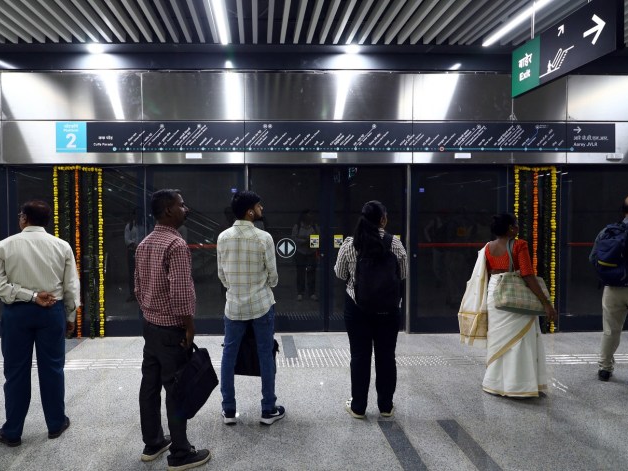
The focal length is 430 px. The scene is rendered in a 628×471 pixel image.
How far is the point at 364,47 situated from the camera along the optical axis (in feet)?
18.6

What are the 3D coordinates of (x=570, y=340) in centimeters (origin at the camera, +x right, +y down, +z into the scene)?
(326, 134, 581)

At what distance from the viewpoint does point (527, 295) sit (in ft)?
12.2

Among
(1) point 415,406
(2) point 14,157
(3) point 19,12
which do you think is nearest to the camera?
(1) point 415,406

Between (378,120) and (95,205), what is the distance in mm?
3890

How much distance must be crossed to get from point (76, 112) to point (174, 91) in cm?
129

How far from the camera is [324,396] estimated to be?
3750 mm

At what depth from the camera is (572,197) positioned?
20.5 ft

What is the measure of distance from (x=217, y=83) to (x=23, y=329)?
153 inches

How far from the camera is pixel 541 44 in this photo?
13.8 feet

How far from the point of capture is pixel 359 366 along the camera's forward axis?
3.25m

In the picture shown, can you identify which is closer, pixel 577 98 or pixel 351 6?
pixel 351 6

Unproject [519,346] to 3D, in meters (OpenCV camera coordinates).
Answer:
(1.71, 0.93, 3.78)

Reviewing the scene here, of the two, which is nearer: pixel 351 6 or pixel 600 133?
pixel 351 6

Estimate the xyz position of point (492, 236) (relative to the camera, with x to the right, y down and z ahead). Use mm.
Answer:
(2412, 14, 6108)

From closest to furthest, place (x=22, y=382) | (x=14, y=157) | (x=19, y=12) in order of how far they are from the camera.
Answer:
(x=22, y=382)
(x=19, y=12)
(x=14, y=157)

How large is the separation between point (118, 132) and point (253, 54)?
2.03 meters

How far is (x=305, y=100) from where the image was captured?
571 cm

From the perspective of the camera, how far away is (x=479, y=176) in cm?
611

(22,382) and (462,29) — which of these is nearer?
(22,382)

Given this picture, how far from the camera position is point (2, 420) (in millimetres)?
3139

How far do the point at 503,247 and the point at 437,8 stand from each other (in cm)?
280

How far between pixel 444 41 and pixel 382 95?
1.03 meters
